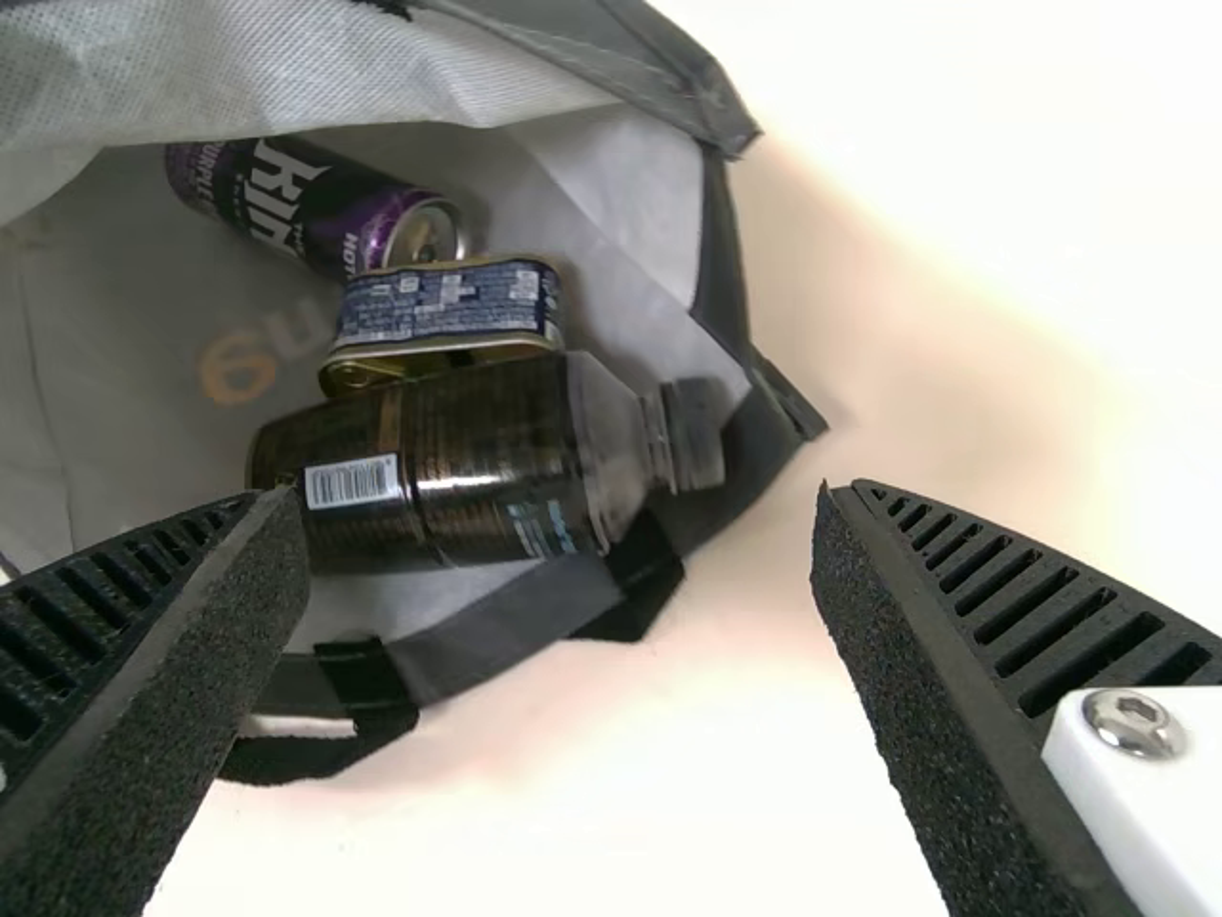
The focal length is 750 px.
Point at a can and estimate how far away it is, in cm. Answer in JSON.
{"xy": [325, 209], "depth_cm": 32.5}
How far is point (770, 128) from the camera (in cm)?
38.8
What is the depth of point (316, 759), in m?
0.268
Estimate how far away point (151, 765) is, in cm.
7.3
